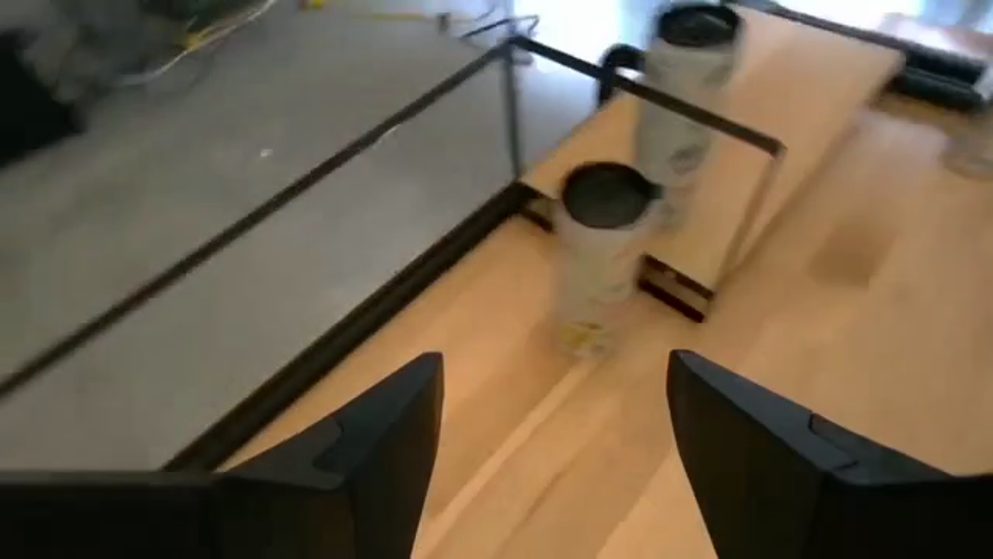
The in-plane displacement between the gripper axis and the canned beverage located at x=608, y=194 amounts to 5 cm to the right and 1 cm up.
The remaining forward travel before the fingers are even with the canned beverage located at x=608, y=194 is 19 cm.
